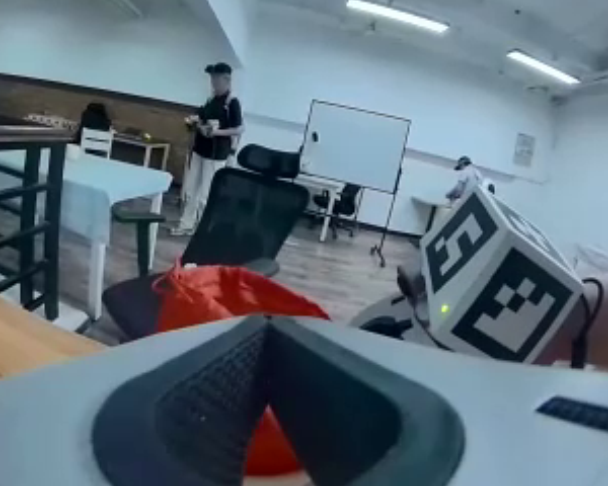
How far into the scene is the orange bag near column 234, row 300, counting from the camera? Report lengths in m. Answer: 0.29 m.
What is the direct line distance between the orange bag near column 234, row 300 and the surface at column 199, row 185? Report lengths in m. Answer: 3.11 m.
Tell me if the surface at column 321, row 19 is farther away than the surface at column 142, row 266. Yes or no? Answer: Yes.
